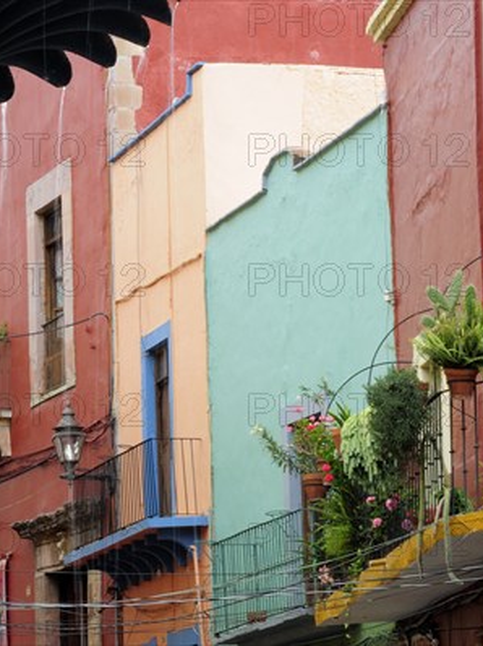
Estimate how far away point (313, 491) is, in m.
19.406
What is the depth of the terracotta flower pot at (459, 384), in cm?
1573.4
